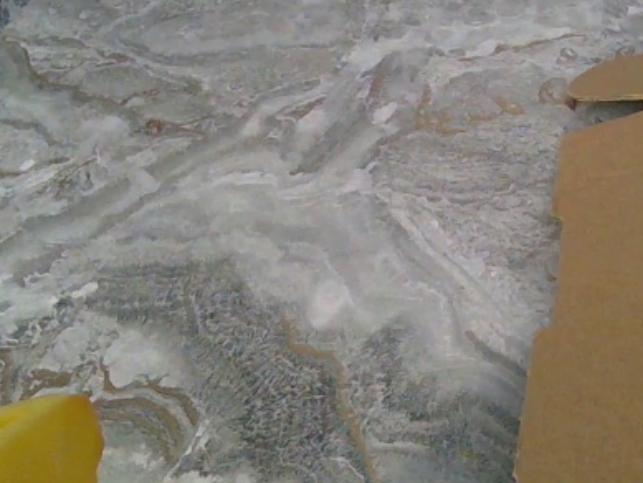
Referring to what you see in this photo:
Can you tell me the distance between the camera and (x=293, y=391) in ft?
0.57

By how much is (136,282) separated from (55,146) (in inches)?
2.87

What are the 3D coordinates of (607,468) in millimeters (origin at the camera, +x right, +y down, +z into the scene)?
(58, 46, 128)

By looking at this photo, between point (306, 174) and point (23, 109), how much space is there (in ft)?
0.39

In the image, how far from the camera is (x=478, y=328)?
17.2cm

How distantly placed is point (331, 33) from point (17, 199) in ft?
0.42

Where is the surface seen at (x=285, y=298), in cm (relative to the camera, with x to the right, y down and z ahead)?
(-1.0, 1.6, 18.9)

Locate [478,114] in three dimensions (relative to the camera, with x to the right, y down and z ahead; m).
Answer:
(0.054, -0.043, 0.216)

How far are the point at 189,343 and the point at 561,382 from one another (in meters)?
0.10

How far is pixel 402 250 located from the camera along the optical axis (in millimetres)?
191

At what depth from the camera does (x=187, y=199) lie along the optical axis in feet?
0.71

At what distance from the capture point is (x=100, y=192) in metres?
0.23

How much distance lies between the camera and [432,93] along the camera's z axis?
0.23 metres

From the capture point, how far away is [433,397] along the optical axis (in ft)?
0.54

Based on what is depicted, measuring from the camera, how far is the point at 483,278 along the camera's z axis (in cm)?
18.0

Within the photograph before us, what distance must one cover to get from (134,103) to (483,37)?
134 mm

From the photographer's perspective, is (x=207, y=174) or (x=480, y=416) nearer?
(x=480, y=416)

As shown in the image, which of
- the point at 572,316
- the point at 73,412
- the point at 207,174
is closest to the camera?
the point at 73,412

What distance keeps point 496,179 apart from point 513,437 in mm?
80

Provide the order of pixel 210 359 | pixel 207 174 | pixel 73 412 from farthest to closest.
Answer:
pixel 207 174, pixel 210 359, pixel 73 412

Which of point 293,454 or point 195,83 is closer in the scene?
point 293,454

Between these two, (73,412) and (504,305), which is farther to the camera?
(504,305)

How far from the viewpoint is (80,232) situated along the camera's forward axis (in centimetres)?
21.7
